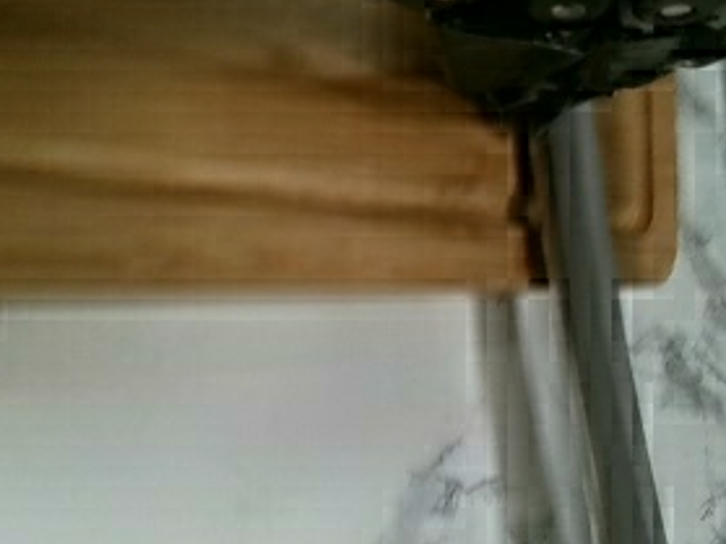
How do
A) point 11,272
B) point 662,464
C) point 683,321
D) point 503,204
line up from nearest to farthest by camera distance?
point 11,272
point 503,204
point 662,464
point 683,321

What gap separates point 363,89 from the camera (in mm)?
165

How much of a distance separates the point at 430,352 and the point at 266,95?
0.078 metres

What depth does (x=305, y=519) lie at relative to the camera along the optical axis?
165 millimetres

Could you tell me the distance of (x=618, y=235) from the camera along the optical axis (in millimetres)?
224

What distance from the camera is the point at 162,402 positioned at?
14.7 cm

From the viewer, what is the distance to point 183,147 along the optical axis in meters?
0.136

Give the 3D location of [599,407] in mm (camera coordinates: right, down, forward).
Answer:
(53, 30, 180)

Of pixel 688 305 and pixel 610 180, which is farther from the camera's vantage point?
pixel 688 305

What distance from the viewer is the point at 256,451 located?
159mm

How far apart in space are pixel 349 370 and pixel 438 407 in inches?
1.14

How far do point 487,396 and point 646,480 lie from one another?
0.044 metres

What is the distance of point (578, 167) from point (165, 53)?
9.8 cm

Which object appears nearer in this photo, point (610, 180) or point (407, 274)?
point (407, 274)

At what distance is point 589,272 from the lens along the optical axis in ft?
0.600

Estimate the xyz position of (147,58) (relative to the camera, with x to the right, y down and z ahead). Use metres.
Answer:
(-0.036, -0.035, 0.134)

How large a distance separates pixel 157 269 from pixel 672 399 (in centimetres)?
20.3

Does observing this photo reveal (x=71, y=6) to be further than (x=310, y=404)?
No

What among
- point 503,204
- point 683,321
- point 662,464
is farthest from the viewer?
point 683,321

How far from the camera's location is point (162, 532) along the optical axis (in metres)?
0.144

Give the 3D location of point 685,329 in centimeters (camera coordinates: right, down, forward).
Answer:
(11.5, 2.0, 28.3)

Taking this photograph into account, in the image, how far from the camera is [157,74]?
0.134m

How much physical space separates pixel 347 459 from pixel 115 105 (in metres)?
0.088
